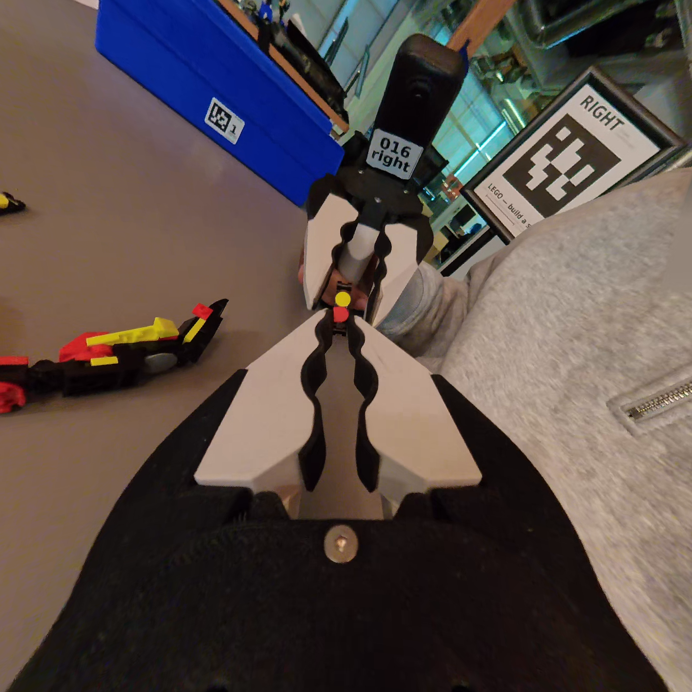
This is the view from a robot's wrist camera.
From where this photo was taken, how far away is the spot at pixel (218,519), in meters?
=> The depth is 0.057 meters.
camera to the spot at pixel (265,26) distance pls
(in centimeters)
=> About 119.7 centimeters.
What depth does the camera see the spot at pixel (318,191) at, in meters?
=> Somewhere near 0.202 meters.
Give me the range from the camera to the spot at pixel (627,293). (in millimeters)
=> 212 millimeters, roughly.
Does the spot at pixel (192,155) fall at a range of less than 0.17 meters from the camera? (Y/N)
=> N
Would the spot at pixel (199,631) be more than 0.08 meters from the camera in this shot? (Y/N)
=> N
